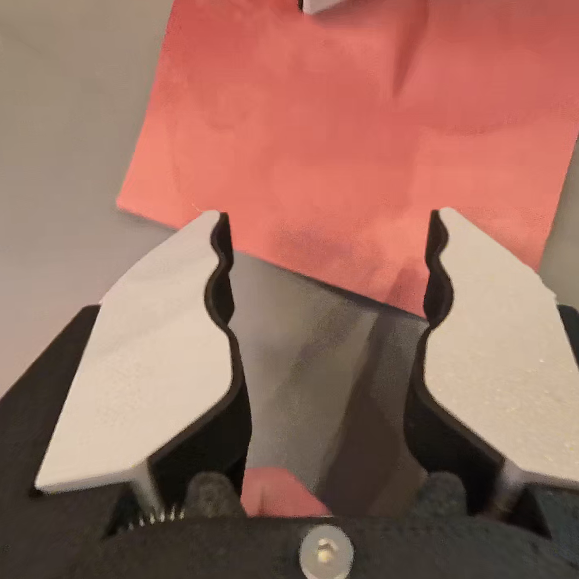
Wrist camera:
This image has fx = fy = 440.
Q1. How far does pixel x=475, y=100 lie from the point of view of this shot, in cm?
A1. It's about 15.5 centimeters away.

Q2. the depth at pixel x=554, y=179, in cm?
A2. Its depth is about 14.7 centimeters.

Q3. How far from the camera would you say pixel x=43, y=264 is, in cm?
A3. Maybe 18.4 centimeters.

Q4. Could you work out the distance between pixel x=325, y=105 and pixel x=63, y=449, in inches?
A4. They're about 5.6 inches apart.

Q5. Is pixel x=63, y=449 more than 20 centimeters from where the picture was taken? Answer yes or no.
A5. no

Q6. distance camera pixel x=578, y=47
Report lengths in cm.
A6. The camera is 14.7 centimeters from pixel x=578, y=47.

